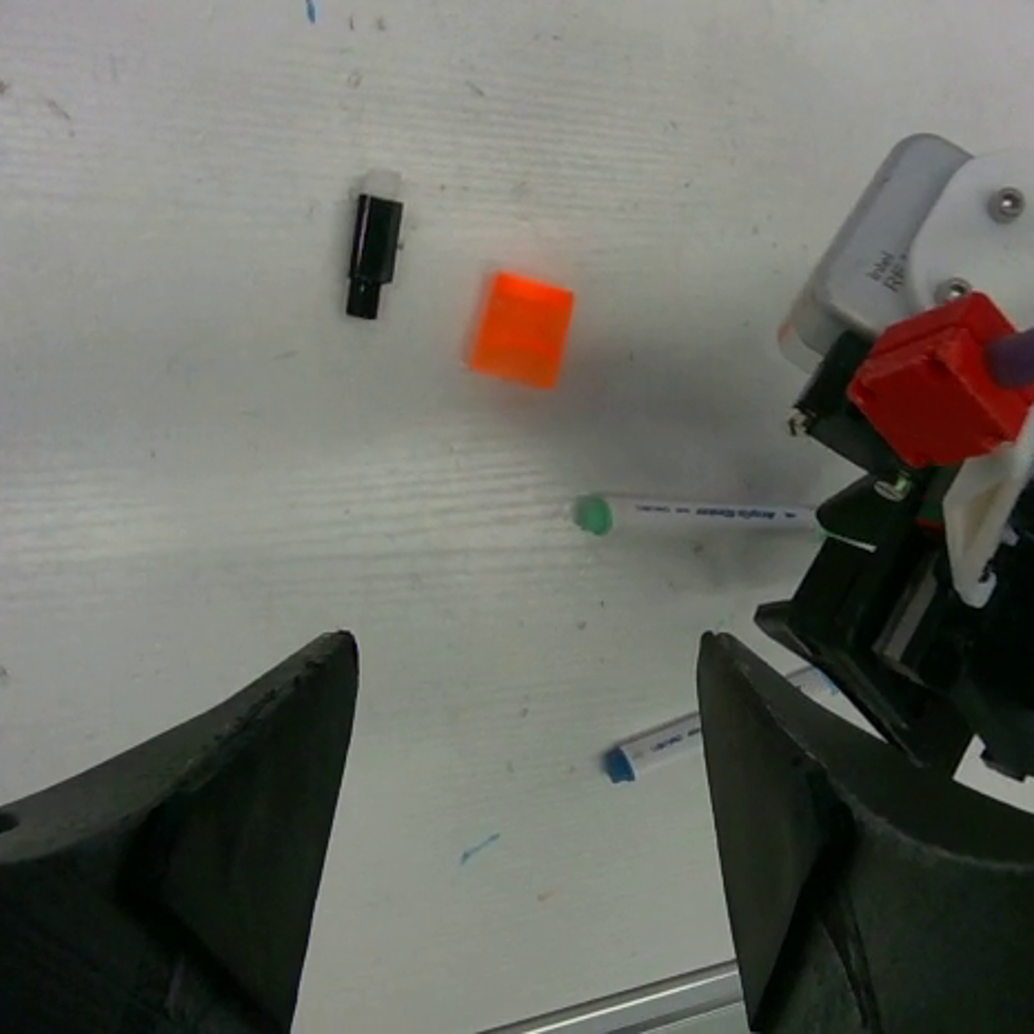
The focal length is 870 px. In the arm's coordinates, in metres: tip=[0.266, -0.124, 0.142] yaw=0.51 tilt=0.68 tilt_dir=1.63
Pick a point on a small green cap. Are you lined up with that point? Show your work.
Small green cap: at (589, 511)
Where the gripper would land if lowered vertically: (410, 491)
Gap right in the picture ≈ 0.059 m
Gap up in the picture ≈ -0.010 m
Picture right, in the arm's axes = (cos(yaw), sin(yaw)) = (cos(0.51), sin(0.51)) = (0.873, 0.488)
Picture up, in the arm's axes = (-sin(yaw), cos(yaw)) = (-0.488, 0.873)
Move = gap right · picture right + gap up · picture up = 0.059 · (0.873, 0.488) + (-0.010) · (-0.488, 0.873) = (0.056, 0.020) m
New position = tip + move = (0.266, -0.124) + (0.056, 0.020) = (0.322, -0.104) m
Length of the move = √(0.056² + 0.020²) = 0.059 m
Lined up (within 0.02 m)? 0.059 ≥ 0.02, so no
